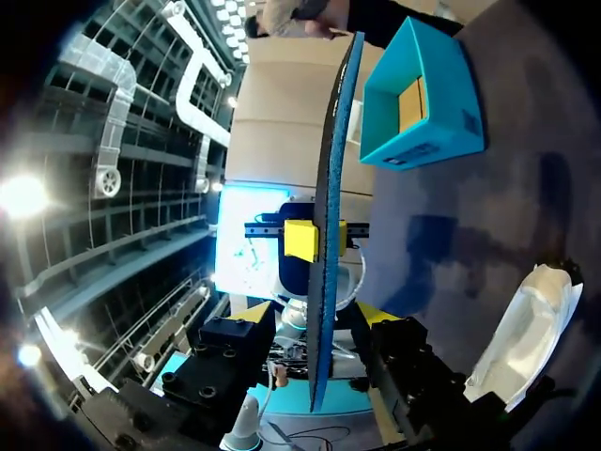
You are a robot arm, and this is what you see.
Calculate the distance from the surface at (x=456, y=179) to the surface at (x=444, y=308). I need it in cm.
Approximately 26.5 cm
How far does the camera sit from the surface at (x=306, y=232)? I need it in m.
Approximately 0.115 m
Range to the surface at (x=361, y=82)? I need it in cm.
Approximately 165.6 cm
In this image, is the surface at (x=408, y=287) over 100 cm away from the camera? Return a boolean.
False
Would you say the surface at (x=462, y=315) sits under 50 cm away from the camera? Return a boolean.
True
